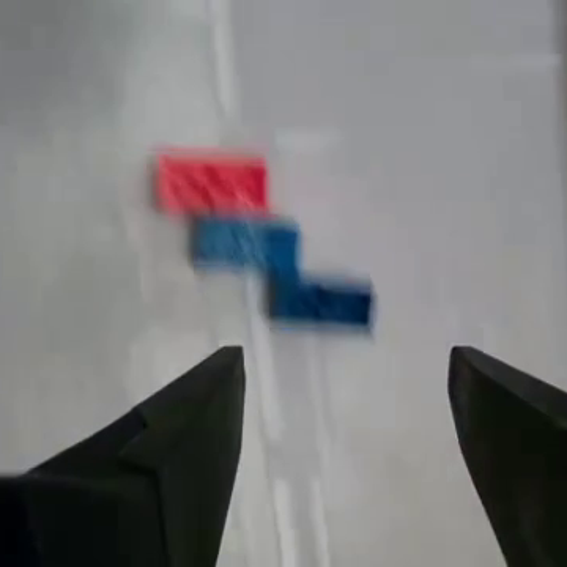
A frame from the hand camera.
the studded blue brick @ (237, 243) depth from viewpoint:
30 cm
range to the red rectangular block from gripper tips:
21 cm
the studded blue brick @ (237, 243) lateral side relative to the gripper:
left
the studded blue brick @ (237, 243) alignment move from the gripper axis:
4 cm to the left, 3 cm down
